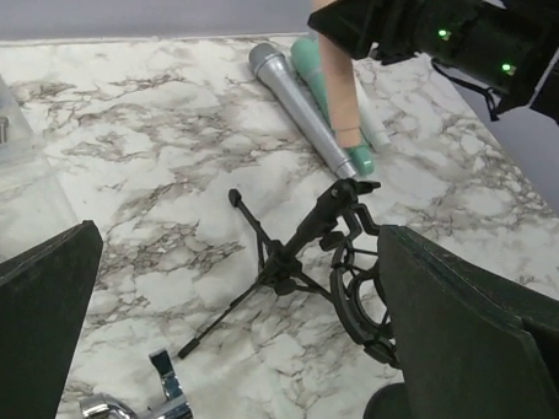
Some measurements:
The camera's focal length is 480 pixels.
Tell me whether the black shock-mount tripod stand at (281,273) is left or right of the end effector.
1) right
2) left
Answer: 1)
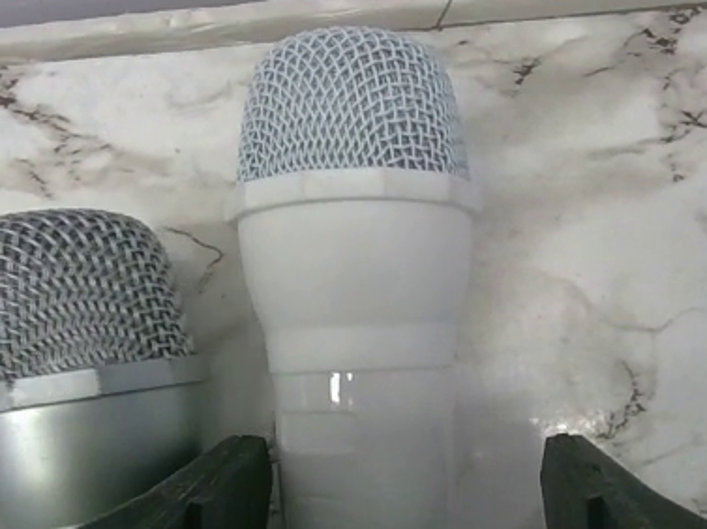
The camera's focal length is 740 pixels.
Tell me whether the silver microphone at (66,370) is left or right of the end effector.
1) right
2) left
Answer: 2)
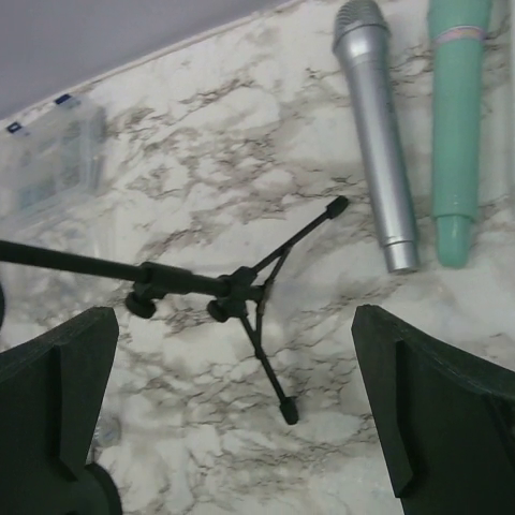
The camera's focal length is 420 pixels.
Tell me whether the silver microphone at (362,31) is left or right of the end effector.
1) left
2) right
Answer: 2)
